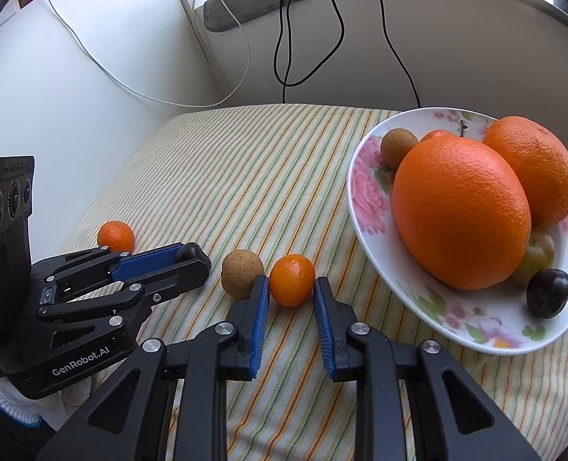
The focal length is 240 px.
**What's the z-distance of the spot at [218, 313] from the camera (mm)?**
134 millimetres

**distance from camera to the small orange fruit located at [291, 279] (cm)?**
11 centimetres

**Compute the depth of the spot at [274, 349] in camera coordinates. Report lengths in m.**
0.11 metres

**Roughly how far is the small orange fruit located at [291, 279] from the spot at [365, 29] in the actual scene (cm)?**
36 centimetres

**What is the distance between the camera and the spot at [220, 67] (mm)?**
405 millimetres

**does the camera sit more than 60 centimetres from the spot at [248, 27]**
no

